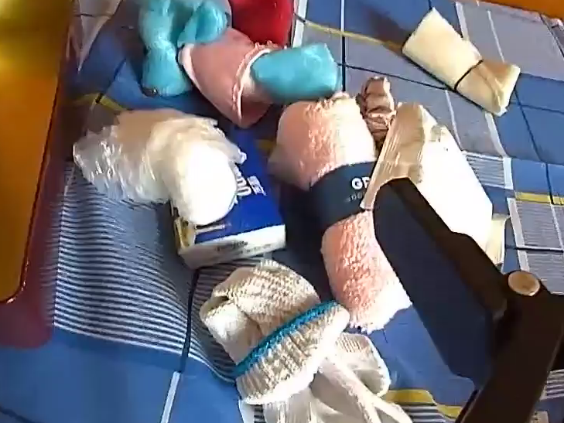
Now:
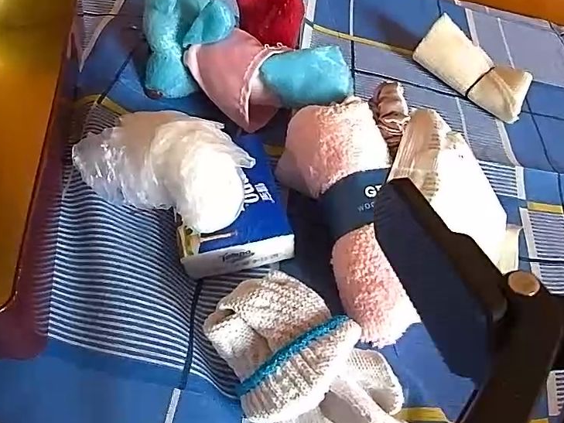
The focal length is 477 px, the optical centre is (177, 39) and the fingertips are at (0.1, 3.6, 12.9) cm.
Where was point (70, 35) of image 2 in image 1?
[68, 37]
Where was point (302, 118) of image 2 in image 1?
[292, 114]
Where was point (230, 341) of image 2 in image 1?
[225, 326]
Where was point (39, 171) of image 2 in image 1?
[42, 169]
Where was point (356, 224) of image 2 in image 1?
[343, 214]
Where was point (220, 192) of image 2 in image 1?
[214, 186]
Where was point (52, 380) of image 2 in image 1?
[60, 366]
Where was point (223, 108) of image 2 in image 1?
[217, 105]
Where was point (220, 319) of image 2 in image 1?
[215, 306]
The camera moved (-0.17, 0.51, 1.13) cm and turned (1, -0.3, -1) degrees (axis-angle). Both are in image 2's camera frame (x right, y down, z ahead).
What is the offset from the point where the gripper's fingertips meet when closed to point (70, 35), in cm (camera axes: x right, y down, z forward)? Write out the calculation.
In image 1: (68, 37)
Lens distortion: small
Without the rotation = (68, 37) rotated by (-1, 0.3, 1) degrees = (71, 43)
Disparity in y = 43 - 35 = 8 px, too small to triangulate
Estimated depth: about 28.5 cm
Right of the camera: about -6.6 cm
Down from the camera: about -0.2 cm
From the fingertips = (right, down, depth) - fingertips = (-6.6, -0.2, 28.5) - (0.1, 3.6, 12.9) = (-6.7, -3.8, 15.6) cm
Between the fingers? no
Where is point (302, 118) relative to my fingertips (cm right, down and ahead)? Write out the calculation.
In image 1: (292, 114)
Lens distortion: small
Without the rotation = (292, 114) rotated by (-1, 0.3, 1) degrees = (294, 125)
Disparity in x = 294 - 302 = -8 px, too small to triangulate
Estimated depth: about 22.9 cm
Right of the camera: about 6.2 cm
Down from the camera: about 4.0 cm
From the fingertips = (right, down, depth) - fingertips = (6.2, 4.0, 22.9) - (0.1, 3.6, 12.9) = (6.1, 0.4, 10.0) cm
Between the fingers? no
